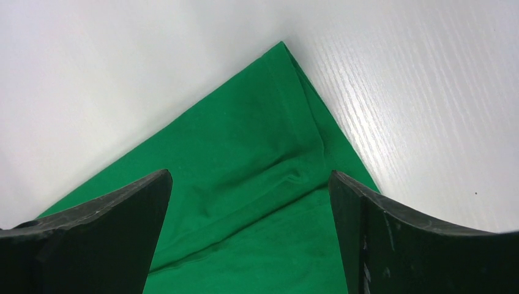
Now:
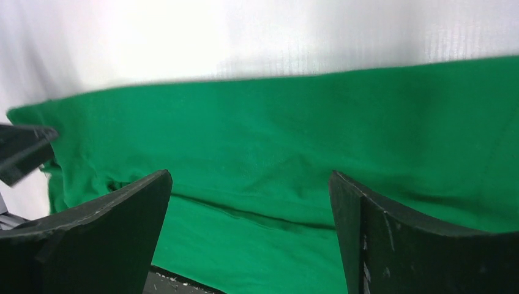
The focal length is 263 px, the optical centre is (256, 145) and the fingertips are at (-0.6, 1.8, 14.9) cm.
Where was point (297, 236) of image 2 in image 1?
[229, 249]
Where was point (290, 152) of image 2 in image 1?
[185, 188]
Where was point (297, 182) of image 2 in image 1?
[201, 207]
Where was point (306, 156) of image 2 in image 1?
[196, 185]
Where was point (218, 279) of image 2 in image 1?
out of view
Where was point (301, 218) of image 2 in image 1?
[224, 233]
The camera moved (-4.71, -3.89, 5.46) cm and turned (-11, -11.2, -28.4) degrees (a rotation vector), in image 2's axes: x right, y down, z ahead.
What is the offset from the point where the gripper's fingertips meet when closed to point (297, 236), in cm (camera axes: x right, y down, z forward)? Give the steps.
Same point in image 1: (229, 249)
Lens distortion: small
With the camera's turn undone = (229, 249) rotated by (11, 11.2, 28.4) degrees = (247, 183)
Disparity in y = 183 - 236 = -53 px
Pixels from centre = 183 - 145 = 38 px
Depth = (focal length × move down - pixels from centre × move ahead) / disparity = (263 × (-3.89) - 38 × 5.46) / (-53) = (-1023.07 - 207.48) / (-53) = -1230.55 / (-53) = 23.2 cm
Right of the camera = (x - centre x) × depth / focal length = (297 - 256) × 23.2 / 263 = 3.6 cm
Down from the camera = (y - centre y) × depth / focal length = (236 - 145) × 23.2 / 263 = 8.0 cm
From the fingertips = (right, down, depth) - fingertips = (3.6, 8.0, 23.2) - (-0.6, 1.8, 14.9) = (4.2, 6.2, 8.3) cm
Between the fingers? no
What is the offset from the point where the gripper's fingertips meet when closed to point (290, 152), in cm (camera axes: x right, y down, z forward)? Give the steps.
Same point in image 1: (185, 188)
Lens distortion: small
With the camera's turn undone = (185, 188) rotated by (11, 11.2, 28.4) degrees = (237, 113)
Disparity in x = 237 - 290 = -53 px
Pixels from centre = 237 - 256 = -19 px
Depth = (focal length × move right - pixels from centre × move ahead) / disparity = (263 × (-4.71) - (-19) × 5.46) / (-53) = (-1238.73 - (-103.74)) / (-53) = -1134.99 / (-53) = 21.4 cm
Right of the camera = (x - centre x) × depth / focal length = (290 - 256) × 21.4 / 263 = 2.8 cm
Down from the camera = (y - centre y) × depth / focal length = (152 - 145) × 21.4 / 263 = 0.6 cm
From the fingertips = (right, down, depth) - fingertips = (2.8, 0.6, 21.4) - (-0.6, 1.8, 14.9) = (3.4, -1.2, 6.5) cm
Between the fingers? no
